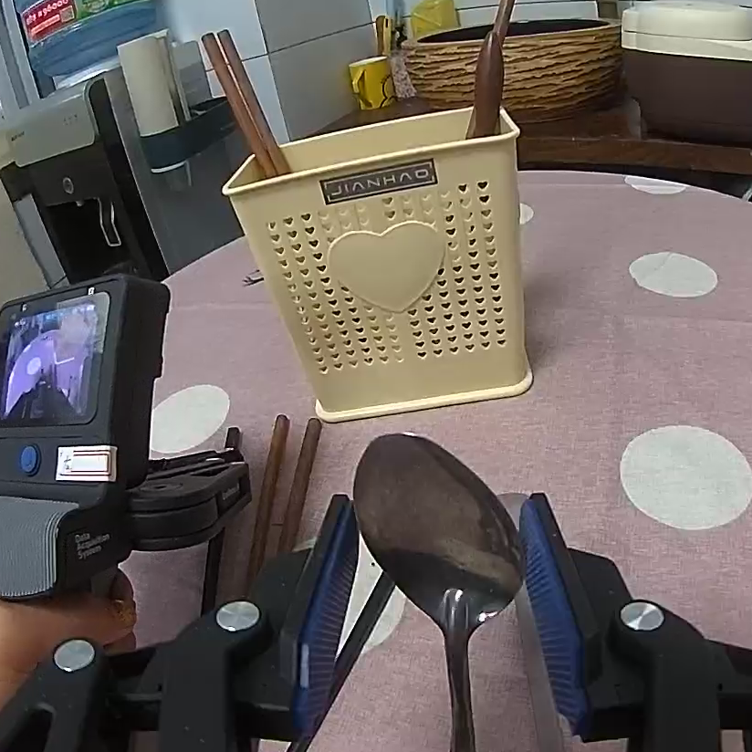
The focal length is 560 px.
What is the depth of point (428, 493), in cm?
12.2
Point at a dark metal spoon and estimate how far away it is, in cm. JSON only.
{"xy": [436, 529], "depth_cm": 11.7}
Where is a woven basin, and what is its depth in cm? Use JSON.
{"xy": [563, 68], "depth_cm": 72.2}
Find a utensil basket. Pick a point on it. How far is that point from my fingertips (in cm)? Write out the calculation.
Where the fingertips would meet: at (443, 523), depth ≈ 12.9 cm
Utensil basket: at (385, 249), depth ≈ 26.9 cm
Forward = object depth − fingertip depth = 26.9 − 12.9 = 14.0 cm
Right of the fingertips ≈ -2.7 cm
Down from the fingertips ≈ -9.4 cm
Total distance = √(forward² + right² + down²) = √(14.0² + (-2.7)² + (-9.4)²) = 17.1 cm
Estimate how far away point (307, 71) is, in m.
0.959
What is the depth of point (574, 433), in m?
0.300
